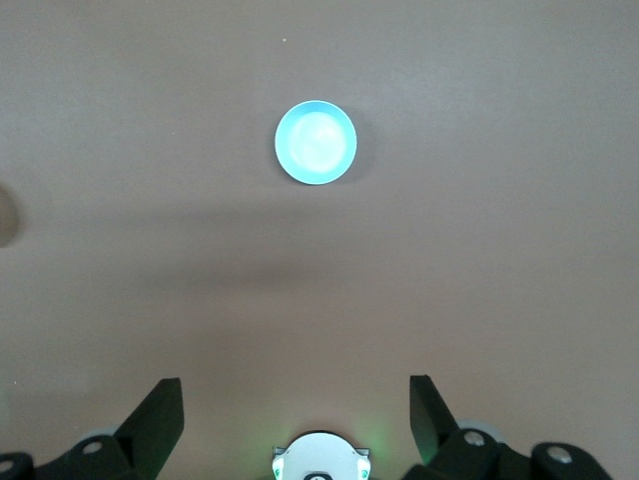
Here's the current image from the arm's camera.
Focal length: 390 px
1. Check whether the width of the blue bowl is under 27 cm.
yes
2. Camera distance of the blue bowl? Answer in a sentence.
It's about 59.6 cm away.
